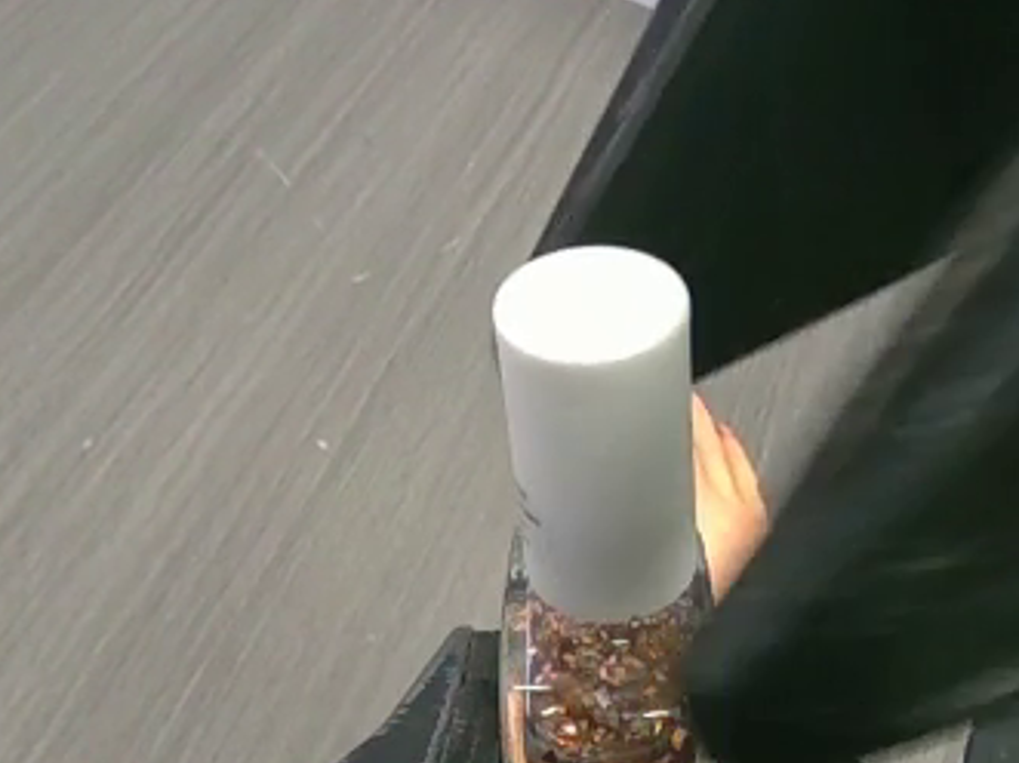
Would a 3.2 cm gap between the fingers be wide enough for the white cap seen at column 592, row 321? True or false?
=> True.
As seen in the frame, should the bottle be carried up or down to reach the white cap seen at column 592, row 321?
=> Up.
